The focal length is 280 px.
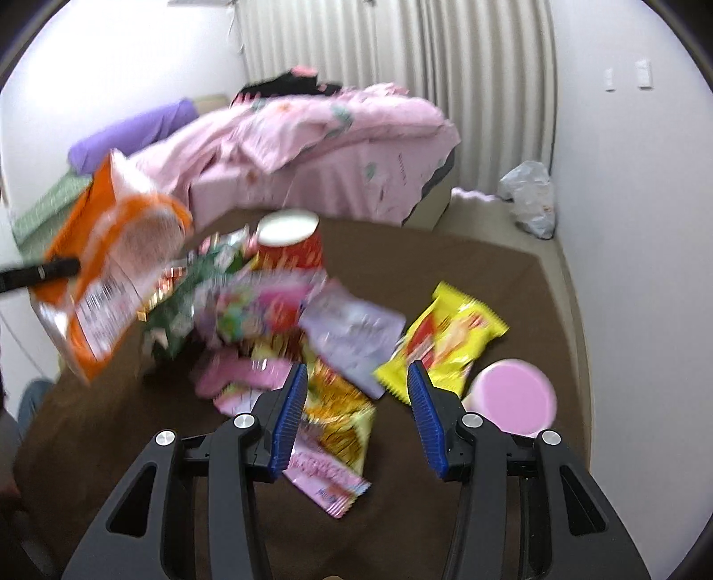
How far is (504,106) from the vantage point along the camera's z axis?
1.373 meters

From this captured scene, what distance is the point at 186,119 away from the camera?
157.0 centimetres

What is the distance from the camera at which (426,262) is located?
32.4cm

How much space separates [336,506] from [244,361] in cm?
12.4

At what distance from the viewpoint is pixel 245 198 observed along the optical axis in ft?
1.672

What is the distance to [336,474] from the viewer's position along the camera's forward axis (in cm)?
14.3

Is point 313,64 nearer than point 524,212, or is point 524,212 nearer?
point 524,212

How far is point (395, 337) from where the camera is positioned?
0.758 feet

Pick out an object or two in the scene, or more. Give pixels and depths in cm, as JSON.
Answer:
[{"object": "red cup", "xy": [292, 243], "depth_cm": 19.9}, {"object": "pink lid", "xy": [514, 396], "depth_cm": 12.1}, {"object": "yellow wrapper", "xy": [445, 335], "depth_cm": 22.7}, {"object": "lilac pouch", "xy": [351, 335], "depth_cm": 22.4}, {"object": "green wrapper", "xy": [178, 307], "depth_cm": 19.5}]

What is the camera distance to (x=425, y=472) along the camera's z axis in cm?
15.0

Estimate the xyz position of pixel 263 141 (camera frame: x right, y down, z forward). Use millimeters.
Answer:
(-160, -269, 394)

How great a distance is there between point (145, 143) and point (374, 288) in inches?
87.41

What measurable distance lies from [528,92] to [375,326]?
2109mm

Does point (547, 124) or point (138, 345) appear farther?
point (547, 124)

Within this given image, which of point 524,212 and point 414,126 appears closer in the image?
point 414,126

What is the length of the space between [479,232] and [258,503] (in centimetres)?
156.4

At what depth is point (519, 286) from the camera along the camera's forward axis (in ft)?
0.954

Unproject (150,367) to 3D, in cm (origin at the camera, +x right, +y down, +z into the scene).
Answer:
(-19.7, 6.4, 20.3)
